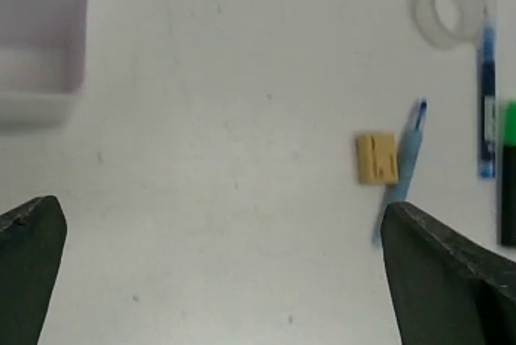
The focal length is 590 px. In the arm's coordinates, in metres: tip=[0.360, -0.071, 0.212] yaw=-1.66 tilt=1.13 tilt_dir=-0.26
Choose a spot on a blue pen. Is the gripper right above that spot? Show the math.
Blue pen: at (488, 38)
Going straight down, the gripper lands at: (115, 245)
Error right in the picture ≈ 0.260 m
Error up in the picture ≈ 0.155 m
Picture right, in the arm's axes = (cos(yaw), sin(yaw)) = (cos(-1.66), sin(-1.66)) = (-0.089, -0.996)
Picture up, in the arm's axes = (-sin(yaw), cos(yaw)) = (0.996, -0.089)
Move = error right * picture right + error up * picture up = 0.260 * (-0.089, -0.996) + 0.155 * (0.996, -0.089) = (0.131, -0.273) m
Goal = tip + move = (0.360, -0.071) + (0.131, -0.273) = (0.491, -0.344) m
Length of the move = sqrt(0.131^2 + (-0.273)^2) = 0.303 m
Lined up (within 0.02 m)? 0.303 >= 0.02, so no
